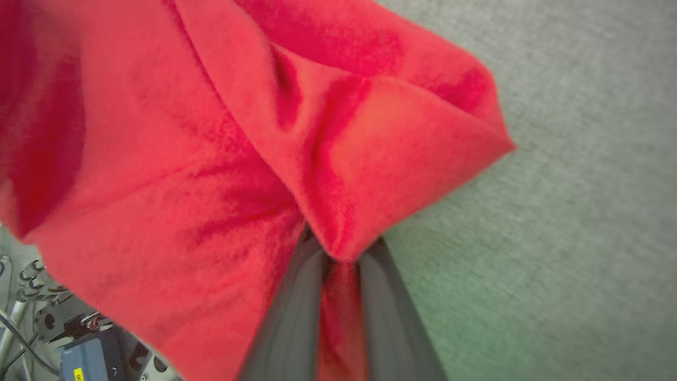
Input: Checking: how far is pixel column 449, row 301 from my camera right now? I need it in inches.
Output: 3.5 inches
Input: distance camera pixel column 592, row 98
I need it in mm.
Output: 80 millimetres
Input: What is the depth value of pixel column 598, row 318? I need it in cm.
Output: 7.8 centimetres
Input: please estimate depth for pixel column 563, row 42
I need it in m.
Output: 0.082 metres
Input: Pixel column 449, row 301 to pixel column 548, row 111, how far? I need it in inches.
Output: 2.8 inches
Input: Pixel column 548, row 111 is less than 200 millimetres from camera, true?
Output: yes
